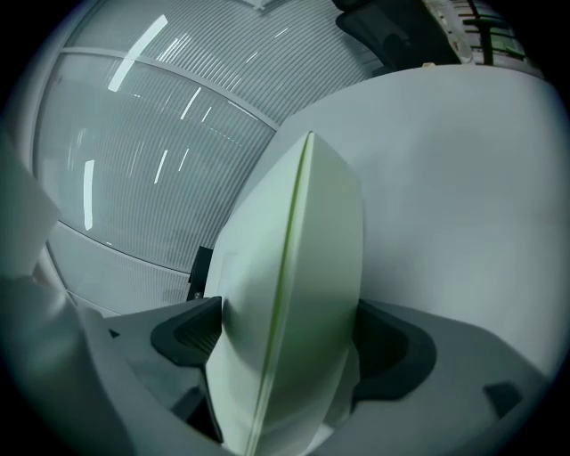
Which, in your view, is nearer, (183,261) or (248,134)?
(248,134)

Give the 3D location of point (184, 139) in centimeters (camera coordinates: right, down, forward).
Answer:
(-41.7, -37.0, 41.9)

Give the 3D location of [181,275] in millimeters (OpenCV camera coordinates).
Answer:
(-716, 324, 761)

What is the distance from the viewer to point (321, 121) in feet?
0.828

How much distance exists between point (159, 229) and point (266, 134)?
724 mm

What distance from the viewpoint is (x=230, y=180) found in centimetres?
58.5

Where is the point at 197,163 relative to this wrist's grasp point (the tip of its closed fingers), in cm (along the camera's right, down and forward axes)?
(-37.8, -33.7, 38.5)

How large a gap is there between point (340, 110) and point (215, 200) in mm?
614

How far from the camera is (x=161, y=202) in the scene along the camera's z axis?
1.665ft

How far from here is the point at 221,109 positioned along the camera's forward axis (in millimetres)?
411

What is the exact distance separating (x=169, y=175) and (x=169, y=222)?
0.241 m

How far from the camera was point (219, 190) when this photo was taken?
591 millimetres

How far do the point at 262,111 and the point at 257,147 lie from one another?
0.159 m

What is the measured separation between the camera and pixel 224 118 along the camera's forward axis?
43.6 cm

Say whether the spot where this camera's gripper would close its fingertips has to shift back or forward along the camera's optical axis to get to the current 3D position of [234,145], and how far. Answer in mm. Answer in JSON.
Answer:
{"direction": "forward", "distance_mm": 404}

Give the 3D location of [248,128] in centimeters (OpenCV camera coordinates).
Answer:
(-16.1, -43.0, 49.0)

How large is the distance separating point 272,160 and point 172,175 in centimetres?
47.5

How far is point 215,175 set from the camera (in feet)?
1.801

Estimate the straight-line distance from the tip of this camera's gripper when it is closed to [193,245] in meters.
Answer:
0.784

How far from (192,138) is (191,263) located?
0.708 metres

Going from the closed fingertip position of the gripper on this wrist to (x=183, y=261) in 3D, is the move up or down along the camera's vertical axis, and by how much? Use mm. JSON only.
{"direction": "down", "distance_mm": 154}

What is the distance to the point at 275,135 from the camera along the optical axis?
1.668 feet

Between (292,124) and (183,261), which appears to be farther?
(183,261)

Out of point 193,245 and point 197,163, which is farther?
point 193,245

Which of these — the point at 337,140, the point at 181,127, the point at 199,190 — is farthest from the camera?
the point at 199,190

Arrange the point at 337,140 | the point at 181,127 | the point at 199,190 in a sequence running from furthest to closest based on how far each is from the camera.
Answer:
the point at 199,190 > the point at 181,127 > the point at 337,140

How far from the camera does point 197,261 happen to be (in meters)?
0.475
